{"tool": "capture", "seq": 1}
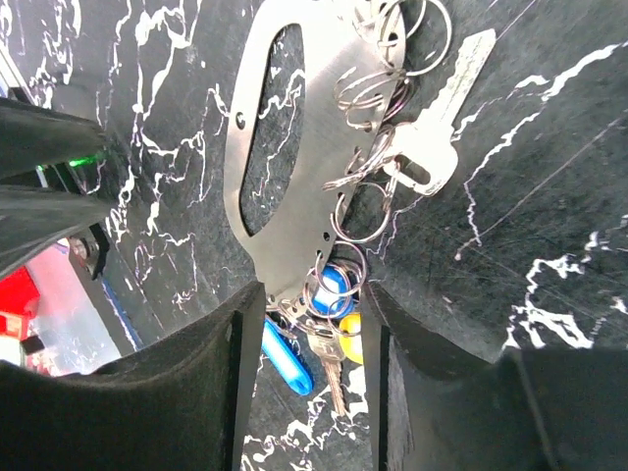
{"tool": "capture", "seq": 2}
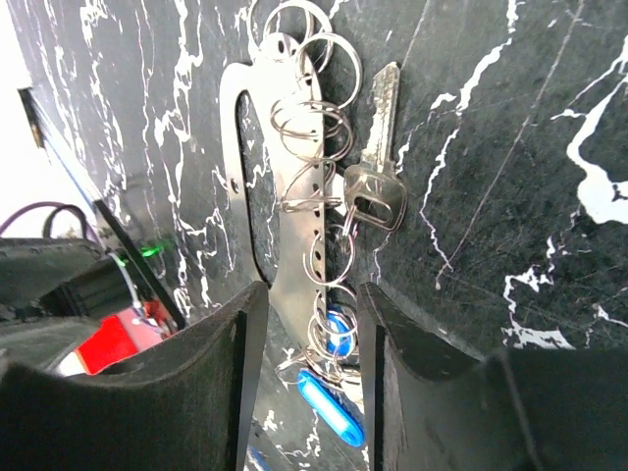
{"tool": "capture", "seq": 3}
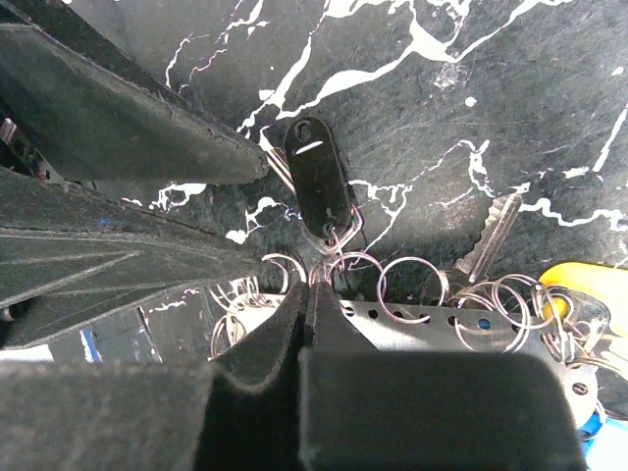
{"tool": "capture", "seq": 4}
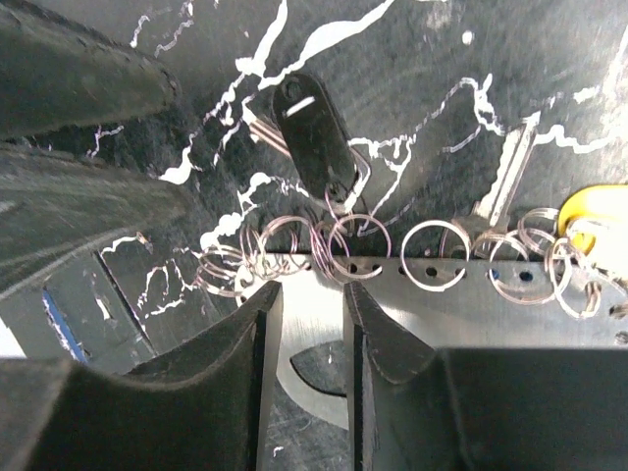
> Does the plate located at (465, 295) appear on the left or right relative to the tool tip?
right
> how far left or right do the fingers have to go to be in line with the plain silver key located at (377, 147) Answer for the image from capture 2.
right by 2.2cm
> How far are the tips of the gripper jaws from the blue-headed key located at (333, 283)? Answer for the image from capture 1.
3.8cm
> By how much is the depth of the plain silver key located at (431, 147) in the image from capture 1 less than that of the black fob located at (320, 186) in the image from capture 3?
2.4cm
